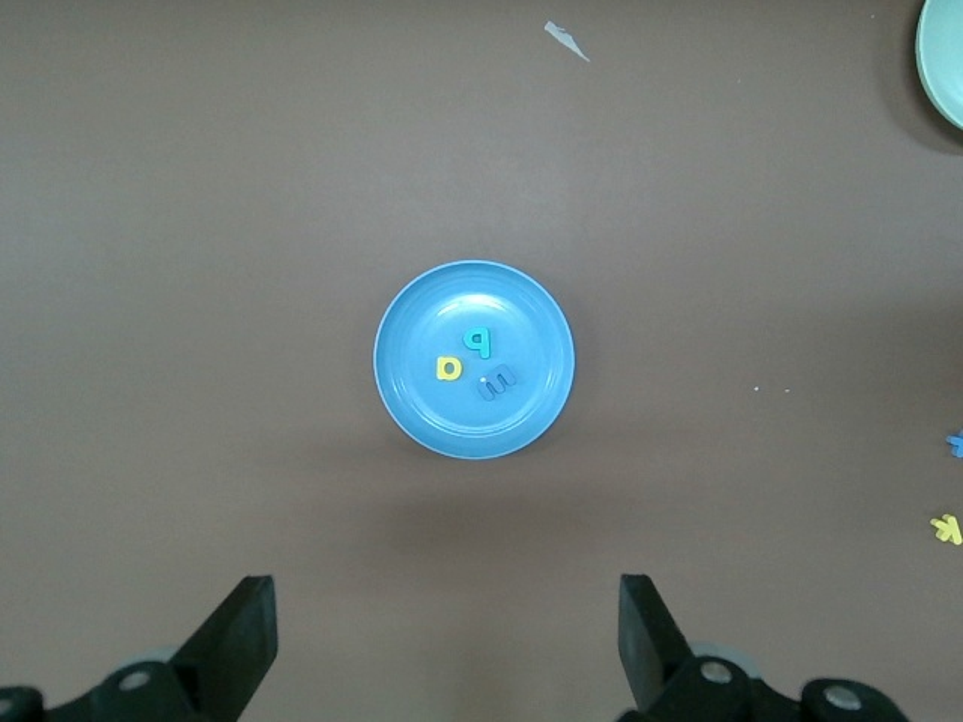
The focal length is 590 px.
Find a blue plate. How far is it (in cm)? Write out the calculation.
Position in the image: (473, 342)
Edges: (404, 289), (544, 429)
Size in pixels = √((544 − 404)² + (429 − 289)²) = 198 px
Actual size ≈ 19.7 cm
Depth = focal length × actual size / size in pixels = 590 × 19.7 / 198 = 58.7 cm
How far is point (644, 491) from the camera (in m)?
0.617
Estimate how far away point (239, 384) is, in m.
0.606
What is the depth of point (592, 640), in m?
0.636
